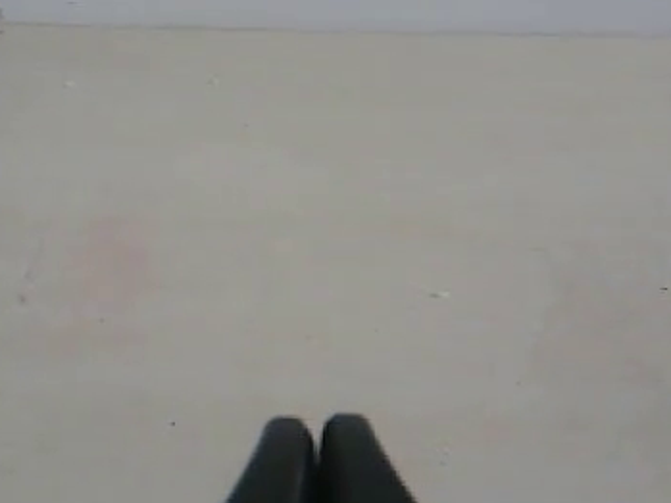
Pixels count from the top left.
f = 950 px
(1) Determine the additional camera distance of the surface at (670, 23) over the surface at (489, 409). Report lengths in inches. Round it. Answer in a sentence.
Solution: How much farther the surface at (670, 23) is than the surface at (489, 409) from the camera: 12 inches.
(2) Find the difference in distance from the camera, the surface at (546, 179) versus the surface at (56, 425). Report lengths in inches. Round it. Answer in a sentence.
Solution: Relative to the camera, the surface at (546, 179) is deeper than the surface at (56, 425) by 6 inches.
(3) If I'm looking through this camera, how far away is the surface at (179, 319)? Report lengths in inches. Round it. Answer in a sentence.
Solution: The depth of the surface at (179, 319) is 16 inches.
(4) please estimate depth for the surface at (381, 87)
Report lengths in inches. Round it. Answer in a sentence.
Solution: Seen from the camera, the surface at (381, 87) lies at a depth of 24 inches.
